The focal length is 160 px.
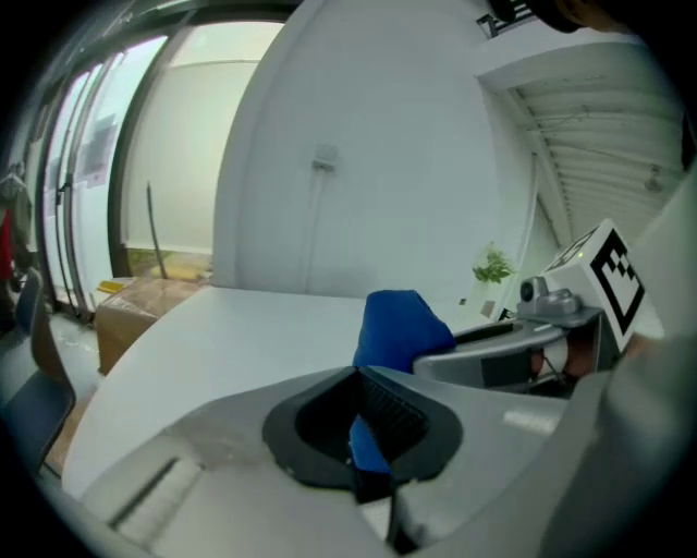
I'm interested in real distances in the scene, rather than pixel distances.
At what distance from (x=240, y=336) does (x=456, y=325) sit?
667mm

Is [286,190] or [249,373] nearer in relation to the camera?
[249,373]

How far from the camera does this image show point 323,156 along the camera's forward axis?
50.2 centimetres

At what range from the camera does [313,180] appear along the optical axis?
52.6 centimetres

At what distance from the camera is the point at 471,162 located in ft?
2.31

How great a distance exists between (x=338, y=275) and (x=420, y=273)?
0.44 metres

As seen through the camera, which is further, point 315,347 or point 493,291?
point 493,291

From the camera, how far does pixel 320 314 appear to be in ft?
1.47

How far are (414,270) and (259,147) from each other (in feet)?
2.73

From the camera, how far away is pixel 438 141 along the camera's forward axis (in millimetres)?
606

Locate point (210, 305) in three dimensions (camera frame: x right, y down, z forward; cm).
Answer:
(-37.2, 6.1, 34.4)

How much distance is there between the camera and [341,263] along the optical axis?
67.0 cm

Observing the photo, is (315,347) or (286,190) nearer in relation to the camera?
(315,347)

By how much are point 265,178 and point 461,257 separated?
1064mm

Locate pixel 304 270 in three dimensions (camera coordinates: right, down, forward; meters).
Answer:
(-0.198, -0.045, 0.630)

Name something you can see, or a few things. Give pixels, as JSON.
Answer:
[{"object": "cloth", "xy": [399, 327]}]

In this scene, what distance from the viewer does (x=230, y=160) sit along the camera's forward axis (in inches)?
15.41

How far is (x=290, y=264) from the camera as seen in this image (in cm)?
60.3
